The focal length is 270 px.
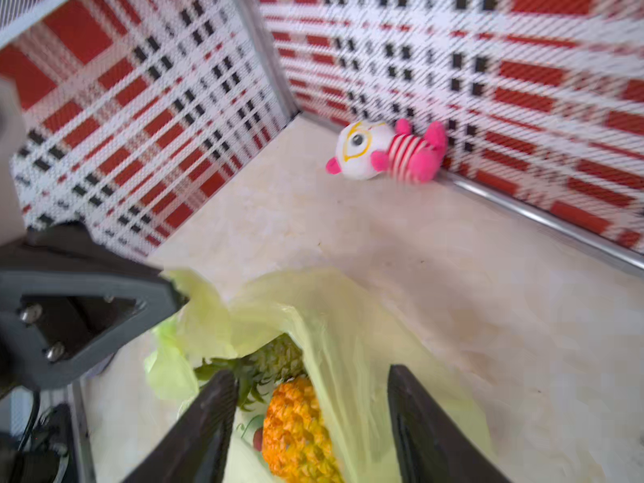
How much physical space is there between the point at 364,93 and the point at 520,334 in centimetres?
45.5

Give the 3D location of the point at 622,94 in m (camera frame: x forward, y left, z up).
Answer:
(0.282, -0.298, 0.136)

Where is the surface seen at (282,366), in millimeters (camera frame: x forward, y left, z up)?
(341, 50, -147)

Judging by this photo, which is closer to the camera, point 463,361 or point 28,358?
point 28,358

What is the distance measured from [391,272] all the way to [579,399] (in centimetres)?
23.8

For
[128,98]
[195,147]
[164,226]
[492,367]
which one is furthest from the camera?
[164,226]

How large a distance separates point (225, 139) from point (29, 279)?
63.7 cm

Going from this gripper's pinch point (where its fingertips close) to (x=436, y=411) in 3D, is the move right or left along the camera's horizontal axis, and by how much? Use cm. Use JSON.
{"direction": "right", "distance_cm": 3.5}

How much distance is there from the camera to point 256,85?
66.4cm

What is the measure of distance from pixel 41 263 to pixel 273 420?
253 millimetres

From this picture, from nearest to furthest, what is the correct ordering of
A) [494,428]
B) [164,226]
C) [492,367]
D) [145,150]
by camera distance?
[494,428] → [492,367] → [145,150] → [164,226]

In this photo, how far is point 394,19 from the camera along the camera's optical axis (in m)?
0.384

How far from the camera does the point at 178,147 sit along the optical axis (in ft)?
1.998

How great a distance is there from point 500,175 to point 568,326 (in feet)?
0.754

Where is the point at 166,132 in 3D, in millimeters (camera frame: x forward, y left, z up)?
(576, 346, 226)

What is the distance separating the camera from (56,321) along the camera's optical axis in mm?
125

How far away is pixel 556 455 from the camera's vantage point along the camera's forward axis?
291 mm

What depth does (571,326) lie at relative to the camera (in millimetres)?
338

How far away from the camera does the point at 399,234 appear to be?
1.507 feet

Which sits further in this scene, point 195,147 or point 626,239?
point 195,147

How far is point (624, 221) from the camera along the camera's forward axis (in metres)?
0.372

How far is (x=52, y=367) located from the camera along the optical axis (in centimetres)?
12.6

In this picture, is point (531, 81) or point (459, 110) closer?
point (531, 81)

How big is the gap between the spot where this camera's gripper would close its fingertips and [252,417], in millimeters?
331

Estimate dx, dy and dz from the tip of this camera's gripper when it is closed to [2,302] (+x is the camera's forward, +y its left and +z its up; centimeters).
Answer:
(1.5, 13.5, 2.4)

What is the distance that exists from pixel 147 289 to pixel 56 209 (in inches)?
23.42

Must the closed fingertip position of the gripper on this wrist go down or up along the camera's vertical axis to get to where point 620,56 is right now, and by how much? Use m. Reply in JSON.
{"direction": "up", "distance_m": 0.210}
